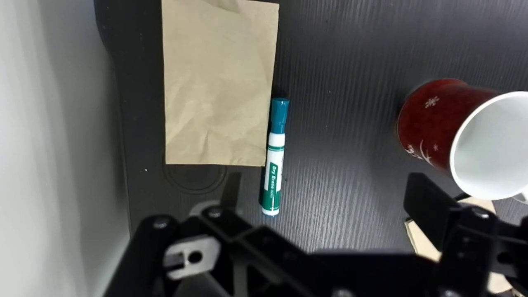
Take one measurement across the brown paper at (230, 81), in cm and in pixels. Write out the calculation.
True size ~ 10.6 cm
Opposite edges: (164, 80), (271, 83)
Size in the image = sqrt((271 - 164)**2 + (83 - 80)**2) = 107 px
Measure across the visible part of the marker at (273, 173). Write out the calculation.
True size ~ 13.1 cm
Opposite edges: (269, 215), (281, 98)
Size in the image = sqrt((281 - 269)**2 + (215 - 98)**2) = 118 px
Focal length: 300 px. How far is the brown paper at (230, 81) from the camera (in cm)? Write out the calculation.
Depth = focal length * true size / size in the image = 300 * 10.6 / 107 = 29.7 cm
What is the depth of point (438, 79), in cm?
31.8
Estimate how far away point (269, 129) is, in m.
0.324
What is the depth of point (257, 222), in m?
0.368
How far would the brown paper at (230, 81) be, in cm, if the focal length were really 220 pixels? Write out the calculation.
Depth = focal length * true size / size in the image = 220 * 10.6 / 107 = 21.8 cm
